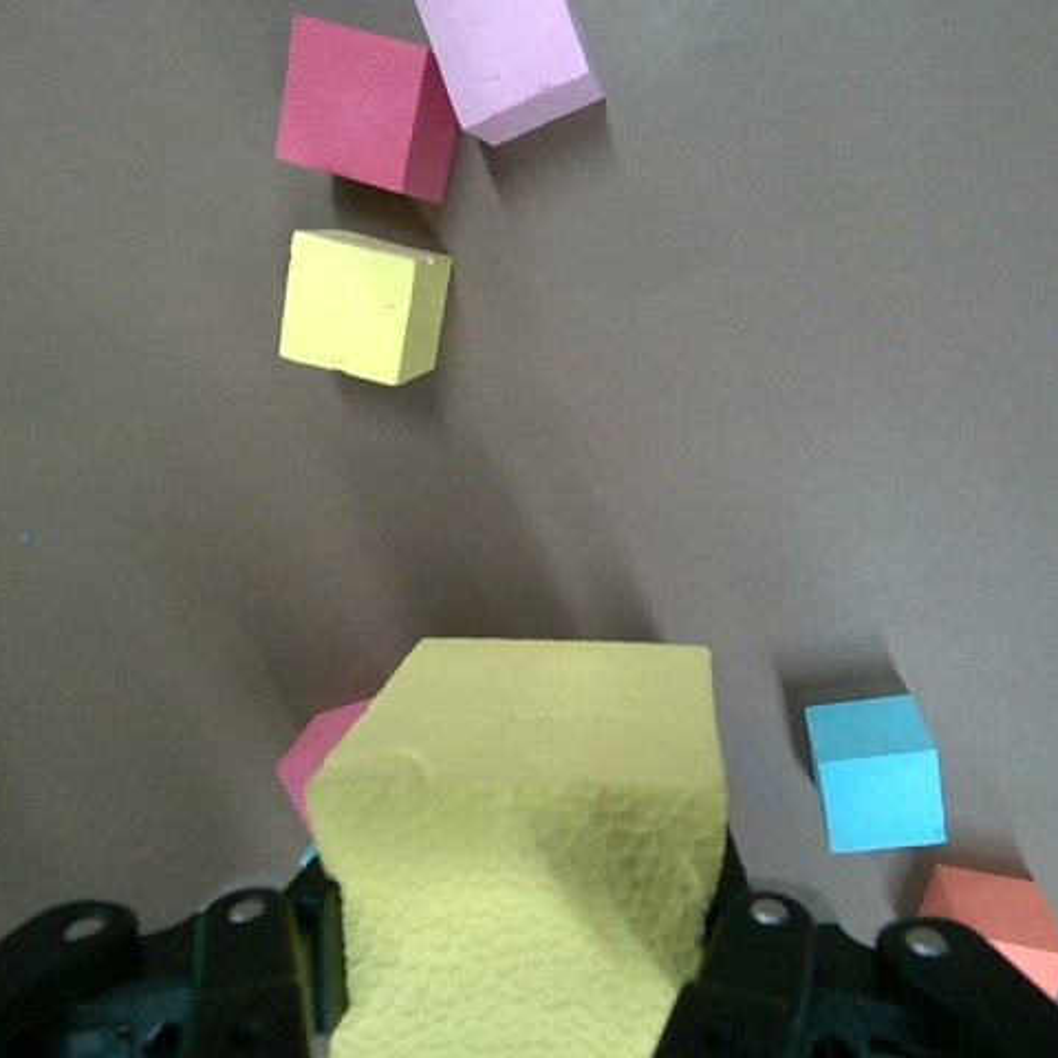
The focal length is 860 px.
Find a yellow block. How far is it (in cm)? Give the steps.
Location: (364, 298)
Edge pixels: (287, 294), (441, 320)
Apparent span = sqrt((441 - 287)^2 + (320 - 294)^2) = 156 px
Physical span: about 7.6 cm
Depth = focal length * physical span / apparent span = 860 * 7.6 / 156 = 41.9 cm
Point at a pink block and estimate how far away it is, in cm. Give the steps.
Location: (364, 115)
Edge pixels: (286, 87), (454, 131)
Apparent span = sqrt((454 - 286)^2 + (131 - 87)^2) = 174 px
Physical span: about 7.7 cm
Depth = focal length * physical span / apparent span = 860 * 7.7 / 174 = 38.1 cm
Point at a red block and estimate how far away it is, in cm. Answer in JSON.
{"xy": [1008, 909], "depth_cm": 49.3}
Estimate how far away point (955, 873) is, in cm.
52.1
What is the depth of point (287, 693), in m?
0.539
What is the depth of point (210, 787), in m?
0.571
